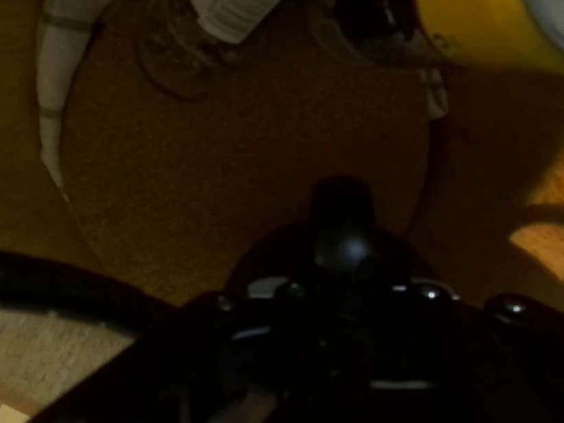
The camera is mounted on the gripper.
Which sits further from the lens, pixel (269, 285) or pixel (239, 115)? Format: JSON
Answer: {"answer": "pixel (239, 115)"}
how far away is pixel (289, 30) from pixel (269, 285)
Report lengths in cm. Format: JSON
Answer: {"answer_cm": 14.9}
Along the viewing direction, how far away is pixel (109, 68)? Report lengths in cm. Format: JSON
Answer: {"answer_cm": 22.2}
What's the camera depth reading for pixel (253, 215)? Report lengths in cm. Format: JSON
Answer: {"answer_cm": 25.8}
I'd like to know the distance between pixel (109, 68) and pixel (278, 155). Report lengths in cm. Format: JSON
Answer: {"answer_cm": 9.0}
